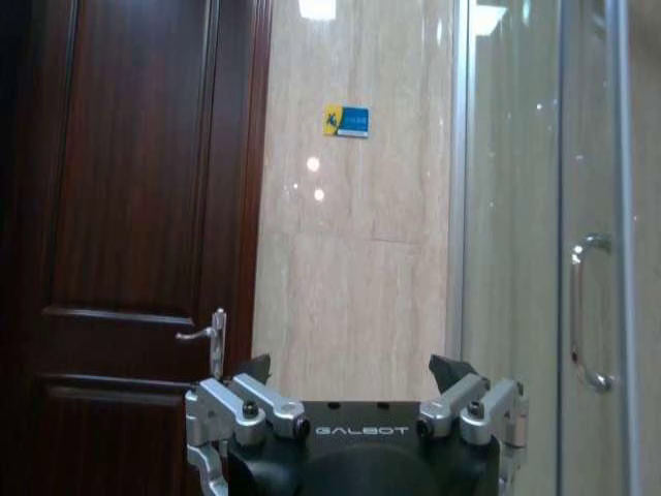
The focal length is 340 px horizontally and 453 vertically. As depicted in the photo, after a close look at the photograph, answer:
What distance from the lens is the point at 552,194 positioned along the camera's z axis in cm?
54.1

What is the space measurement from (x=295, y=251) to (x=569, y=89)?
0.621 meters

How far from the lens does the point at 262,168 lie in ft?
2.896

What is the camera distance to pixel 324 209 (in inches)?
35.27

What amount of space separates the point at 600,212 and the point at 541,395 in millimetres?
227

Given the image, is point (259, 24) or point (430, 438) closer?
point (430, 438)

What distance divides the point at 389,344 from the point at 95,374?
82.5 centimetres

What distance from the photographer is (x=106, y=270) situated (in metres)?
0.967

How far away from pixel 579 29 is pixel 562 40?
0.027 meters

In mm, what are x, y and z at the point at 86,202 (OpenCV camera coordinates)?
(-727, -110, 981)

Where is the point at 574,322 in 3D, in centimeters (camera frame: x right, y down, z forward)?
(33.4, 7.4, 46.4)

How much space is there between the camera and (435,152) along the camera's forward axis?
36.01 inches

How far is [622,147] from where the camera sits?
45.1 centimetres

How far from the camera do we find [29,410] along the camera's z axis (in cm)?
93.2

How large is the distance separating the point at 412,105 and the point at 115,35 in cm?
90.6

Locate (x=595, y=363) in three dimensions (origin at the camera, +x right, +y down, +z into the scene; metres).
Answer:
(0.351, 0.112, 0.448)

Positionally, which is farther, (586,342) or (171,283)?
(171,283)

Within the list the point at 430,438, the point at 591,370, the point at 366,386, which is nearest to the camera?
the point at 430,438

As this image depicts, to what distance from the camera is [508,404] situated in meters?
0.148

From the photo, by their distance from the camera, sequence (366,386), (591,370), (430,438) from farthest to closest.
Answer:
(366,386), (591,370), (430,438)

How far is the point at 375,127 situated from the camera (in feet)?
3.010

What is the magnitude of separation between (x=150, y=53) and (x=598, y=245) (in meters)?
1.164

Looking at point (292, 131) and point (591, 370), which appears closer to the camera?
point (591, 370)
